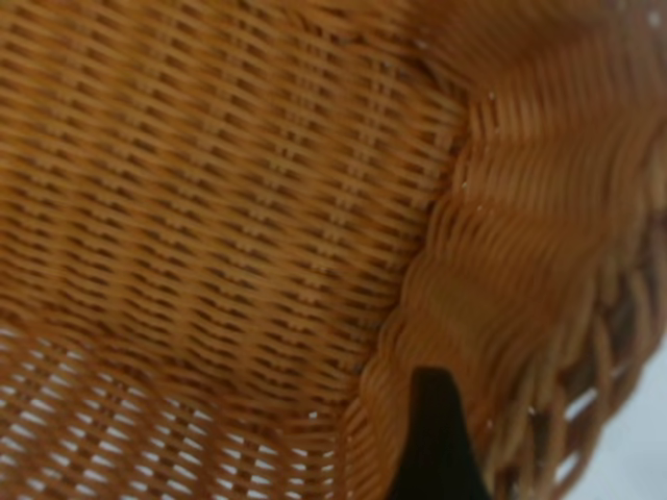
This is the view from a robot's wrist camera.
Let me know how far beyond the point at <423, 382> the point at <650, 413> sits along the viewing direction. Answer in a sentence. The point at <650, 413> sits deeper in the scene than the point at <423, 382>, by 10.5 centimetres.
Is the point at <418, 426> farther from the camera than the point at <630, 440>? No
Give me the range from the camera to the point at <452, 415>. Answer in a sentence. From where the picture was taken, the point at <452, 415> is about 10.5 centimetres away.
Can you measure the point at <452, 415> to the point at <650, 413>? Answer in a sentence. The real-world distance between the point at <452, 415> and the point at <650, 413> is approximately 15.1 centimetres.
